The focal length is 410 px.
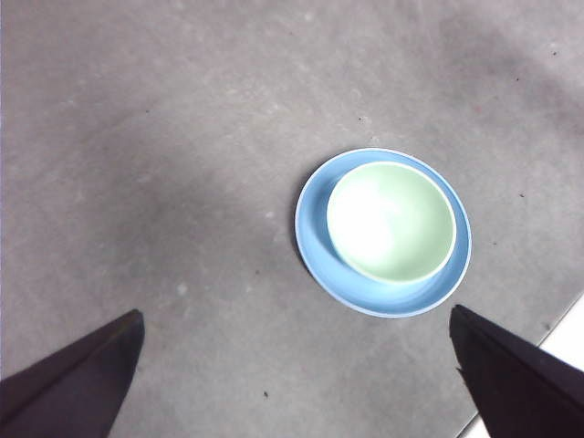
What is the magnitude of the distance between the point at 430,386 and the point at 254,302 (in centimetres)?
20.2

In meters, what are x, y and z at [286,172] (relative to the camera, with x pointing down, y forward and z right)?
(-0.058, 0.502, -0.014)

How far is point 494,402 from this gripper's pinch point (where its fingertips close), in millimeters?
53

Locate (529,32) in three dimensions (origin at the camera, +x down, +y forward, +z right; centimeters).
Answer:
(-28.7, 63.7, 35.4)

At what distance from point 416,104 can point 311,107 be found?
145mm

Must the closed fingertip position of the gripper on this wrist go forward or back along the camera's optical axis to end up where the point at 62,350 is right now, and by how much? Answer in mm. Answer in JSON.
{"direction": "back", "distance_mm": 27}

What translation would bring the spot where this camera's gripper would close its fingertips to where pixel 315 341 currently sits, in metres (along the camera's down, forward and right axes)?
(0.097, 0.308, 0.016)

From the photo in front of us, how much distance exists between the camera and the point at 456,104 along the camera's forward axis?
1.873 feet

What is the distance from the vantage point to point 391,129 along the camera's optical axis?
1.784ft

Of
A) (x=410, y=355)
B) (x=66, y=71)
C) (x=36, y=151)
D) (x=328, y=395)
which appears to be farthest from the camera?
(x=66, y=71)

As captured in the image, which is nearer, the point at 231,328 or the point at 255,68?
the point at 231,328

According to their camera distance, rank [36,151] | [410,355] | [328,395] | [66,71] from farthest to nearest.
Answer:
[66,71] → [36,151] → [410,355] → [328,395]

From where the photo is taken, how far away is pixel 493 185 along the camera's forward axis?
20.90 inches

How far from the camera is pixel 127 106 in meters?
0.507

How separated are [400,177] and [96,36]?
0.427m

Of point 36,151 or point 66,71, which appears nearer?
point 36,151

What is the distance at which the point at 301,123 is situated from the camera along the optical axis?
529 millimetres

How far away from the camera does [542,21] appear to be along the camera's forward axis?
0.650 metres

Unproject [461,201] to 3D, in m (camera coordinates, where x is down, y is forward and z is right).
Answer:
(-0.023, 0.518, 0.202)

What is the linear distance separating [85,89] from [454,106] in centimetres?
47.7

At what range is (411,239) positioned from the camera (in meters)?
0.483

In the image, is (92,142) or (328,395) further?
(92,142)

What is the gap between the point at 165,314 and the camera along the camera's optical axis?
42.4 centimetres

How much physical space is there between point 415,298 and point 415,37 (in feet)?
1.265

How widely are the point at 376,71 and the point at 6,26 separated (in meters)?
0.485

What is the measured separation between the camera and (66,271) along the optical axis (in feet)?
1.405

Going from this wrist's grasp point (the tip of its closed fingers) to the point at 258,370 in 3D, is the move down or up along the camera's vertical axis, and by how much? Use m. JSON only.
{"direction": "down", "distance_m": 0.121}
